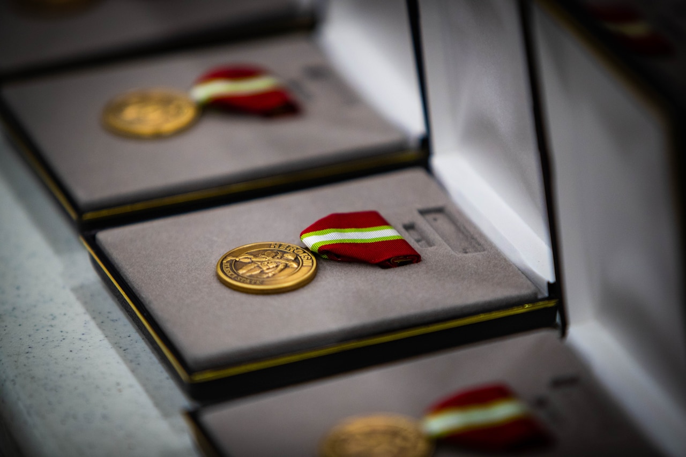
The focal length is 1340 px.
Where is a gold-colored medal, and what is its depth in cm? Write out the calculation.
Position in the image: (267, 268)
Endpoints: (217, 269), (316, 266)
Size in pixels = √((316 - 217)² + (269 - 266)²) = 99 px
Actual size ≈ 3.4 cm
Depth = focal length · actual size / size in pixels = 1340 · 3.4 / 99 = 46.0 cm
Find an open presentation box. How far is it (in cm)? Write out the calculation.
Position in the image: (420, 391)
Endpoints: (186, 416), (605, 395)
Size in pixels = √((605 - 186)² + (416 - 395)²) = 420 px
Actual size ≈ 12.7 cm
Depth = focal length · actual size / size in pixels = 1340 · 12.7 / 420 = 40.5 cm
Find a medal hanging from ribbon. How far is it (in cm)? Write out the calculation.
Position in the image: (444, 425)
Endpoints: (322, 442), (534, 417)
Size in pixels = √((534 - 322)² + (442 - 417)²) = 213 px
Actual size ≈ 6.3 cm
Depth = focal length · actual size / size in pixels = 1340 · 6.3 / 213 = 39.6 cm
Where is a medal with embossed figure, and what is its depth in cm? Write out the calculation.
Position in the image: (200, 97)
Endpoints: (102, 119), (284, 87)
Size in pixels = √((284 - 102)² + (119 - 87)²) = 185 px
Actual size ≈ 8.0 cm
Depth = focal length · actual size / size in pixels = 1340 · 8.0 / 185 = 57.9 cm
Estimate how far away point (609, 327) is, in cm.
43.8
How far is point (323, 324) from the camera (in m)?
0.438
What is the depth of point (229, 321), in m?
0.440
